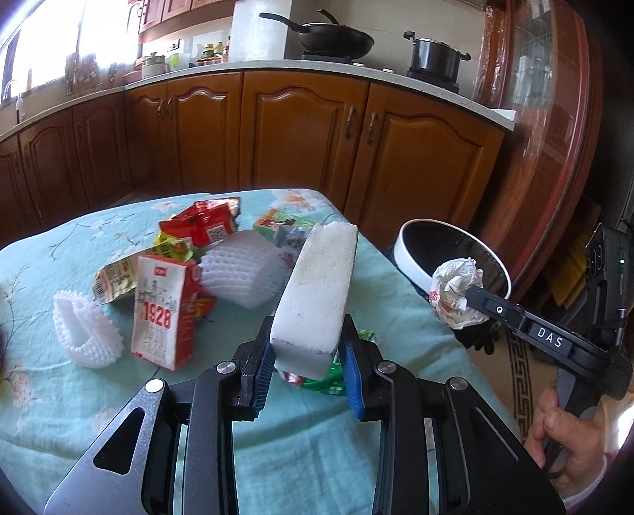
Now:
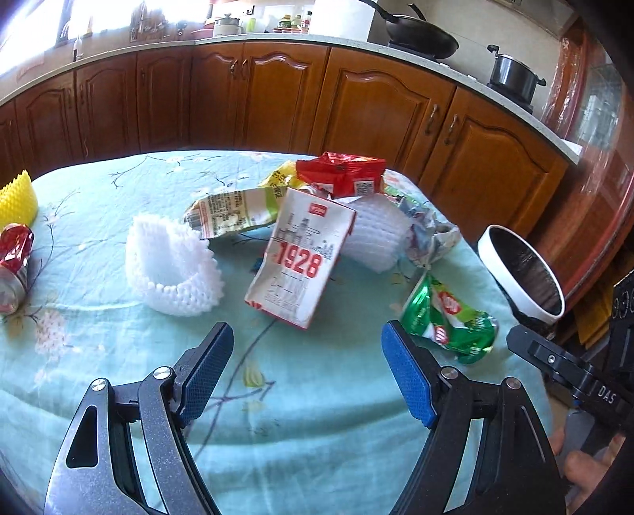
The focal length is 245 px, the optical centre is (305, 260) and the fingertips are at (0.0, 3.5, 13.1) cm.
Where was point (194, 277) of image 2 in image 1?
[91, 339]
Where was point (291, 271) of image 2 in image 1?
[154, 324]
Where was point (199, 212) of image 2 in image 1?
[101, 281]
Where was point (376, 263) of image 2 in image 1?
[242, 301]
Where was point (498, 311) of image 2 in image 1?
[412, 318]
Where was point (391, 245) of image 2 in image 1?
[246, 284]
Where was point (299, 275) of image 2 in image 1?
[160, 327]
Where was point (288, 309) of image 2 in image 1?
[158, 356]
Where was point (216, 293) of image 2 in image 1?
[116, 347]
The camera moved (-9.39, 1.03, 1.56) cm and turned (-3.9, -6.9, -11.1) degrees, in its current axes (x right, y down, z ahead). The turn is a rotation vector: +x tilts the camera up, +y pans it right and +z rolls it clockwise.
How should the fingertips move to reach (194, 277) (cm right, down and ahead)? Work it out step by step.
In image 1: (91, 339)
Lens distortion: too large to triangulate
Depth by eye ≈ 14.0 cm
Right of the camera ≈ -6.8 cm
Down from the camera ≈ 1.0 cm
Offset = (right, down, depth) − fingertips = (-6.8, 1.0, 14.0) − (0.0, 3.5, 13.1) = (-6.8, -2.5, 0.9) cm
Between the fingers? no
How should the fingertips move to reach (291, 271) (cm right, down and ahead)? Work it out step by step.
In image 1: (154, 324)
Lens distortion: too large to triangulate
Depth by eye ≈ 15.9 cm
Right of the camera = (x − centre x) × depth / focal length = (291 − 305) × 15.9 / 245 = -0.9 cm
Down from the camera = (y − centre y) × depth / focal length = (271 − 260) × 15.9 / 245 = 0.7 cm
Offset = (right, down, depth) − fingertips = (-0.9, 0.7, 15.9) − (0.0, 3.5, 13.1) = (-0.9, -2.8, 2.8) cm
Between the fingers? no
